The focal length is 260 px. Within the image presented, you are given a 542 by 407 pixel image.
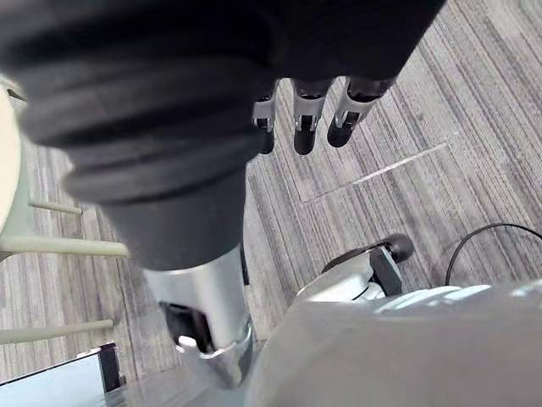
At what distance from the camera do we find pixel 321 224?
1.887 feet

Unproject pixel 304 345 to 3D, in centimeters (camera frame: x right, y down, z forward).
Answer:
(2.6, 8.4, 16.4)

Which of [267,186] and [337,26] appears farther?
[267,186]

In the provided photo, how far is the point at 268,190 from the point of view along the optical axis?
24.99 inches

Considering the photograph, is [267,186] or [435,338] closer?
[435,338]

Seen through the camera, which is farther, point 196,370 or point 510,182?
point 510,182

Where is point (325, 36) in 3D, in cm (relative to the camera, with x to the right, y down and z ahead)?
(1.5, -4.4, 6.4)

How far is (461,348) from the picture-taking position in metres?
0.08

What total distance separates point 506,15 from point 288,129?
476 millimetres

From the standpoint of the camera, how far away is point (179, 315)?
63 millimetres

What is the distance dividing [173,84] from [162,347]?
2.654ft

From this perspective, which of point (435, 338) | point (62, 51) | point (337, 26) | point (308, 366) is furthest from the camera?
point (308, 366)

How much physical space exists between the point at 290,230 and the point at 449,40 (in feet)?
1.68

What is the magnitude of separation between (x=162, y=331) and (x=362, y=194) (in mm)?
634

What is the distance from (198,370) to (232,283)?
0.03 m

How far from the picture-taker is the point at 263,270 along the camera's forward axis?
2.020 feet

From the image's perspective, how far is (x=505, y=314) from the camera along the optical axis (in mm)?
92

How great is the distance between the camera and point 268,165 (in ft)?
2.10

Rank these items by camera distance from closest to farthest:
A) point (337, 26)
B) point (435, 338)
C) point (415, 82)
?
point (337, 26) < point (435, 338) < point (415, 82)

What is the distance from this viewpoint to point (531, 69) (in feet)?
1.50

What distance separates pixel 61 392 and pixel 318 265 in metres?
0.70

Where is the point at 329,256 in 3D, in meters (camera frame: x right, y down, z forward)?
(0.144, 0.094, 0.562)

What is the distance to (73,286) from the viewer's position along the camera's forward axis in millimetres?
868
